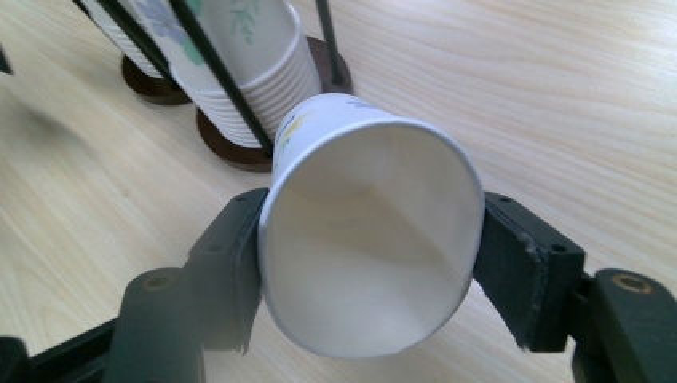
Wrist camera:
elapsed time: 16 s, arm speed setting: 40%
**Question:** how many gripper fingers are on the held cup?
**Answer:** two

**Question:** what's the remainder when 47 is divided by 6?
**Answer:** The remainder is 5.

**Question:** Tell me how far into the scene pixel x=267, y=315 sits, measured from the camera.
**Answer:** 18.2 cm.

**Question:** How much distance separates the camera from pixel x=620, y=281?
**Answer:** 6.5 cm.

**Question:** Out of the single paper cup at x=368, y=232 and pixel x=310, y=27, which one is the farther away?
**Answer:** Pixel x=310, y=27.

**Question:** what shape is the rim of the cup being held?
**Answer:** round

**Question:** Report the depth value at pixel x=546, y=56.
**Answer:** 21.3 cm.

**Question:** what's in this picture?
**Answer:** A black two-fingered gripper is holding a white paper cup over a light wood surface, with stacks of patterned cups in a holder behind it.

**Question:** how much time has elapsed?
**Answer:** 16 s have elapsed.

